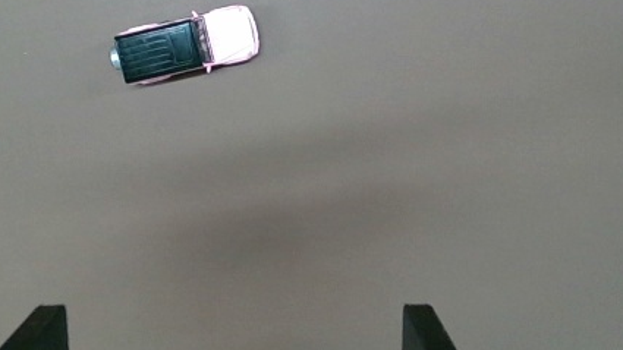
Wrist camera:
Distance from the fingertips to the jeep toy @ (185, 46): 37.2 centimetres.
